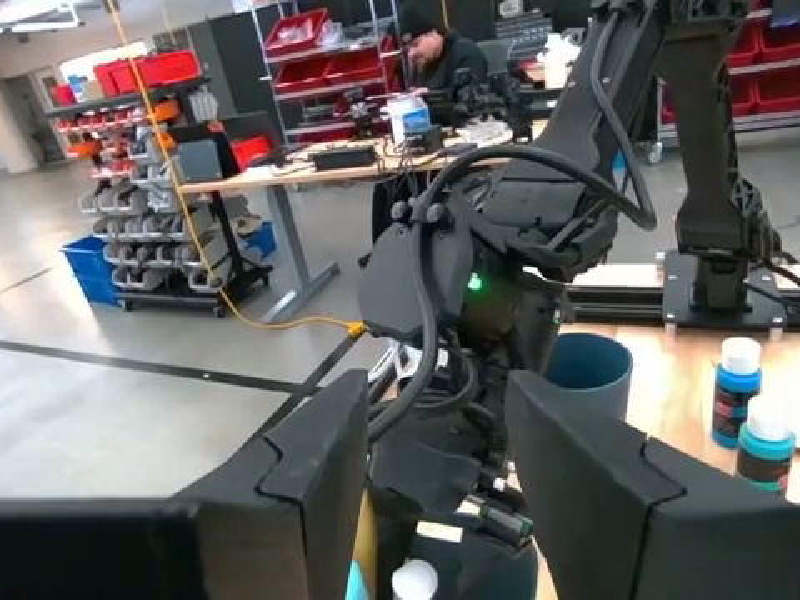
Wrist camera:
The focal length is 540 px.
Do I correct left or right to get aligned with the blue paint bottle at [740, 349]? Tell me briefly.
Easy: right.
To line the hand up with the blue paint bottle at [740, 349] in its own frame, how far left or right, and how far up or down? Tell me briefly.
It's 27.8 cm right and 13.0 cm down.
